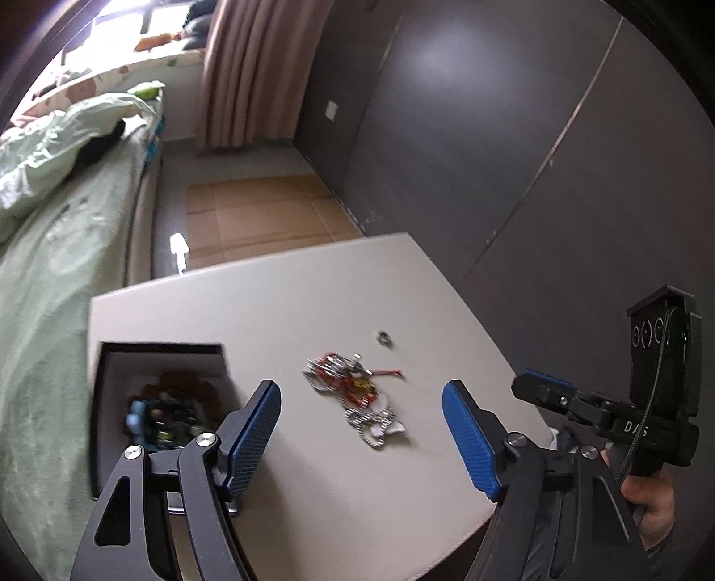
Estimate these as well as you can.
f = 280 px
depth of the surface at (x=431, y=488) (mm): 197
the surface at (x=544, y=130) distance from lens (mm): 408
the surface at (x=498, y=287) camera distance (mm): 649
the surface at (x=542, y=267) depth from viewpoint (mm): 529
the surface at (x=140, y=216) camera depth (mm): 507
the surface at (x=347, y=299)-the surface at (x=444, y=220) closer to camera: surface at (x=347, y=299)
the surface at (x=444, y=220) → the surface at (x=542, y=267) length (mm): 320
